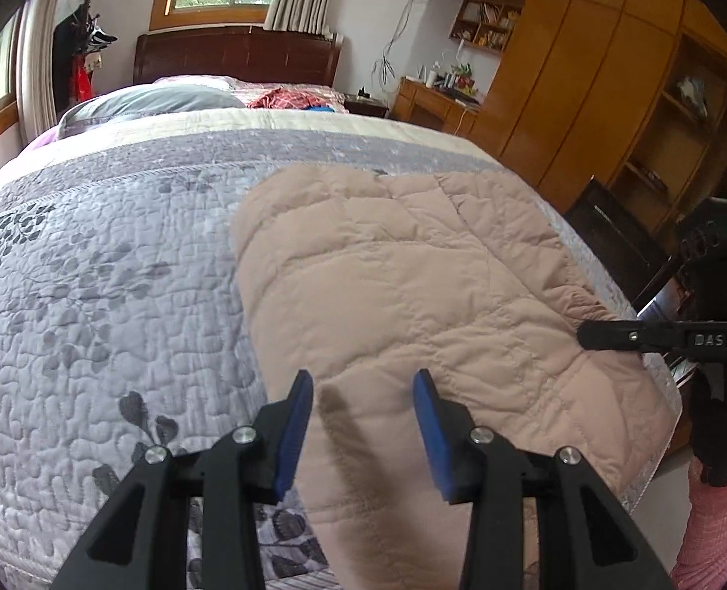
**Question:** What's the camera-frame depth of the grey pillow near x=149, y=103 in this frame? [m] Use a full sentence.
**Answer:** The estimated depth of the grey pillow near x=149, y=103 from the camera is 0.635m.

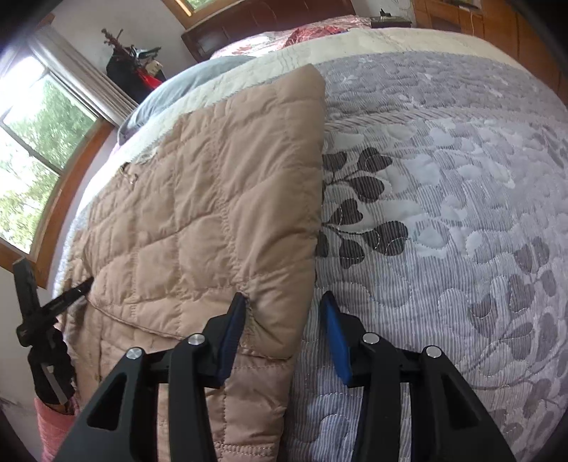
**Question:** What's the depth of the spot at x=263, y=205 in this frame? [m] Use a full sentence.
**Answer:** The estimated depth of the spot at x=263, y=205 from the camera is 0.112m.

